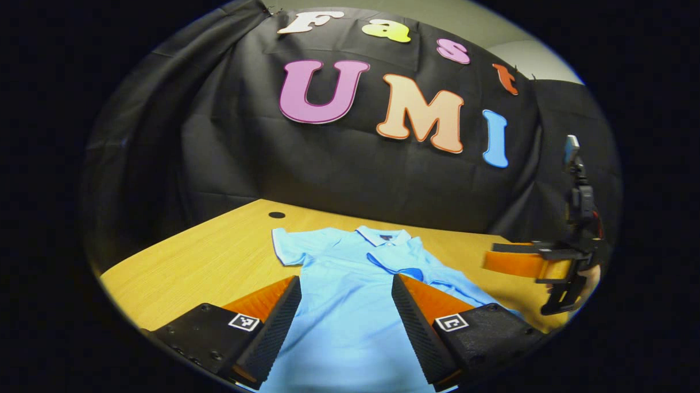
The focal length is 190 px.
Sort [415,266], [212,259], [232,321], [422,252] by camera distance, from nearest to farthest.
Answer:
1. [232,321]
2. [212,259]
3. [415,266]
4. [422,252]

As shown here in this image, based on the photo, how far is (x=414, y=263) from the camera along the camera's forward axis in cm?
34.3

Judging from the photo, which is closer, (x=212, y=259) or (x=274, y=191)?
(x=212, y=259)

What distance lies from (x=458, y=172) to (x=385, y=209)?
0.322m

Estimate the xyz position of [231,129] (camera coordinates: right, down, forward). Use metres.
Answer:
(-0.475, -0.310, 0.583)

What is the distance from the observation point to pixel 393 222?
0.653 meters

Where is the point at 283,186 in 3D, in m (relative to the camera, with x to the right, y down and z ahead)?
(-0.243, -0.044, 0.645)

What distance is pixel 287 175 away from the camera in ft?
2.081

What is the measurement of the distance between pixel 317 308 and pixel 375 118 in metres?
0.618

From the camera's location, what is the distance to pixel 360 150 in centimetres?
60.3

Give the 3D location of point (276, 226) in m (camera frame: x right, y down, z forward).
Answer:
(-0.189, 0.086, 0.440)

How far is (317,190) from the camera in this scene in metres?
0.641

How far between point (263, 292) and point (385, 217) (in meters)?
0.580

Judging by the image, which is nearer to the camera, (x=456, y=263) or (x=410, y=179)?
(x=456, y=263)

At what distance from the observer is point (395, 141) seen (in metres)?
0.590

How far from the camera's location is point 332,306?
0.197m

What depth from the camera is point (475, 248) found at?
466 millimetres

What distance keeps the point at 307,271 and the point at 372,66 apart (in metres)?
0.772

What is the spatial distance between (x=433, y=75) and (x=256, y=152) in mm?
789

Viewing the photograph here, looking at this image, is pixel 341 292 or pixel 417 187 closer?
pixel 341 292

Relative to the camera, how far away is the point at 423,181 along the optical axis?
61.3 centimetres

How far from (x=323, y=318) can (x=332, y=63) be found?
84.0cm

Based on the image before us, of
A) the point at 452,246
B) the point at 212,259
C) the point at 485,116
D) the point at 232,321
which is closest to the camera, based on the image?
the point at 232,321
